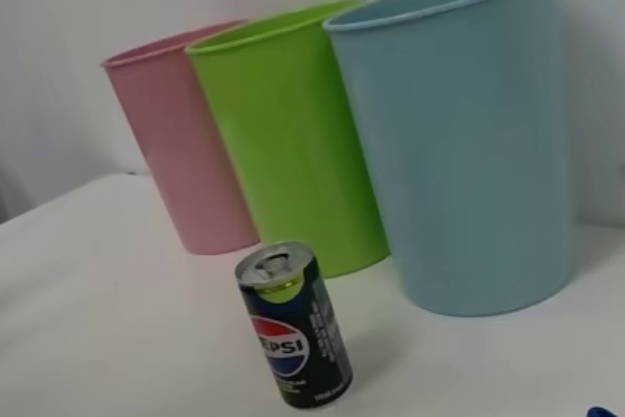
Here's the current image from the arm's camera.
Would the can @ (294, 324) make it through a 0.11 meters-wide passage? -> Yes
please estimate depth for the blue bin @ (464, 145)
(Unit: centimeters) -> ~40.3 centimeters
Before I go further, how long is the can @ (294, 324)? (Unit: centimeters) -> ~11.2 centimeters
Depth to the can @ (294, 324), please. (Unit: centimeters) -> ~38.1 centimeters
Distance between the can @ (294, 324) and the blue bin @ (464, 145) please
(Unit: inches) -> ~6.3 inches
